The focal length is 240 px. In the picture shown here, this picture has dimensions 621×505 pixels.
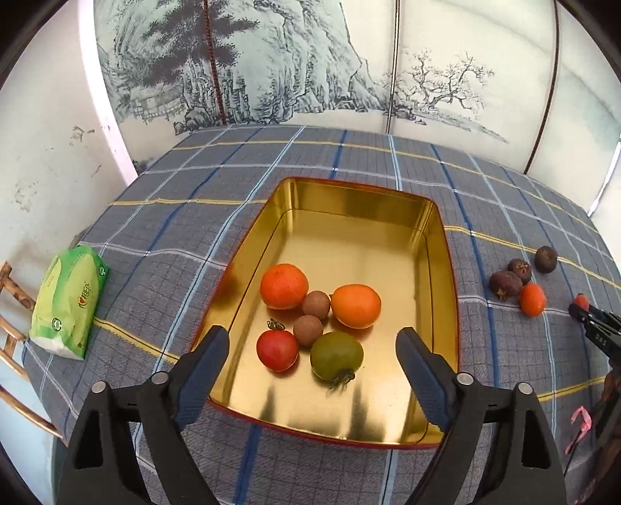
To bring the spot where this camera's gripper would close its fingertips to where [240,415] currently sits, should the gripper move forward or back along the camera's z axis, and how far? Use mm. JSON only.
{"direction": "back", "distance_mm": 21}

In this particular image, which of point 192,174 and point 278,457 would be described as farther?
point 192,174

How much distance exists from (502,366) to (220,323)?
0.844ft

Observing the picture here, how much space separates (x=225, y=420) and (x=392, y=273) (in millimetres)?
203

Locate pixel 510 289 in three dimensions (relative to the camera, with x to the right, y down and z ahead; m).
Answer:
(0.208, 0.028, 0.183)

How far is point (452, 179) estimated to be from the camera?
14.07 inches

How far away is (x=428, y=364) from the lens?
7.4cm

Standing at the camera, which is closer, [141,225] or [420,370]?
[420,370]

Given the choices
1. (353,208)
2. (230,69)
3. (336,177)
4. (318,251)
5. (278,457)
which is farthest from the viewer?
(230,69)

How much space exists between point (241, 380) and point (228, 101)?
2.340 feet

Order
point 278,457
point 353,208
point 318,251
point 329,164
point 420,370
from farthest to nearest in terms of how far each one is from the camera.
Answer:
point 329,164 > point 353,208 > point 318,251 > point 278,457 > point 420,370

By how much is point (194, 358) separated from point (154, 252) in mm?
238

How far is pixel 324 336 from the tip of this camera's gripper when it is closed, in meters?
0.04

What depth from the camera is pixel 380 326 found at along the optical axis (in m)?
0.20

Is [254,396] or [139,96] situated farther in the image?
[139,96]

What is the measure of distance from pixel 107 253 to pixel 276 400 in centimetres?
31.6

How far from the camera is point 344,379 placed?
0.15 m

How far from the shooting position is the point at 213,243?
0.25m

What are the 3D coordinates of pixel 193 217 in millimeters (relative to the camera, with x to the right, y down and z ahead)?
(-161, -62, 294)

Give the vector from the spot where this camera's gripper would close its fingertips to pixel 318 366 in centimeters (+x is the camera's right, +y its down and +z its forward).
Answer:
(0.5, 3.6, 2.0)

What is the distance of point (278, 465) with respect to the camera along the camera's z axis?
0.12m

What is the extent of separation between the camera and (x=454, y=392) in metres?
0.06

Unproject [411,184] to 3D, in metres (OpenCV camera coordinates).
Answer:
(0.158, -0.123, 0.338)

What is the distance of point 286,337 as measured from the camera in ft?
0.54

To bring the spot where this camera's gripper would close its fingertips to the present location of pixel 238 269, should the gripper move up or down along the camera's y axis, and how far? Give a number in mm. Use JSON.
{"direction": "up", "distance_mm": 29}

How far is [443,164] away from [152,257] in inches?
20.39

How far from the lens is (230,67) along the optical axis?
0.47m
